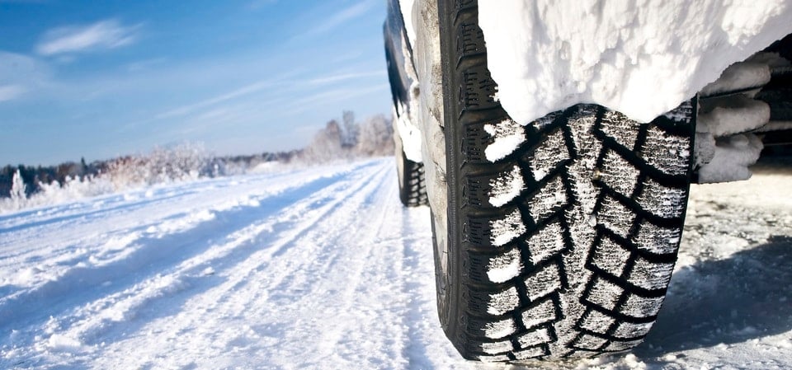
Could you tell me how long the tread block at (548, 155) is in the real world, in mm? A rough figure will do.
Approx. 42 millimeters

